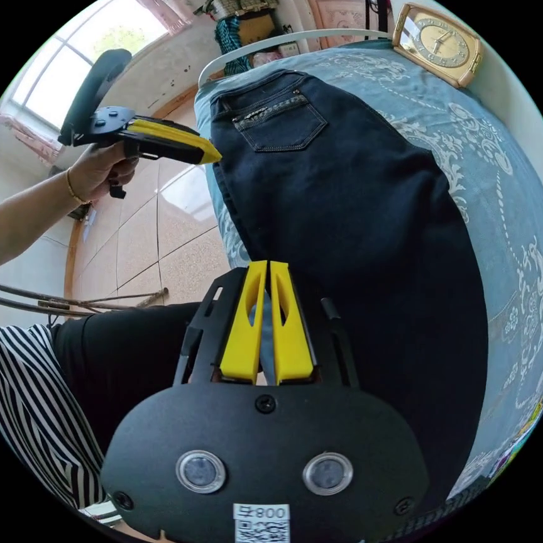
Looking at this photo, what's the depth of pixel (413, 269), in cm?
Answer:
16.3 cm
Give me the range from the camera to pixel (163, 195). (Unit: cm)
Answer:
113.6 cm
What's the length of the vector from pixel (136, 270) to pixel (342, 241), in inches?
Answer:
53.5 in
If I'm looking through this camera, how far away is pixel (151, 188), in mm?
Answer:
1240 mm
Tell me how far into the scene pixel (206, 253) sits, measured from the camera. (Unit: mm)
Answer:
870 mm
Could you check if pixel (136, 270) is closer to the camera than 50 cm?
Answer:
no
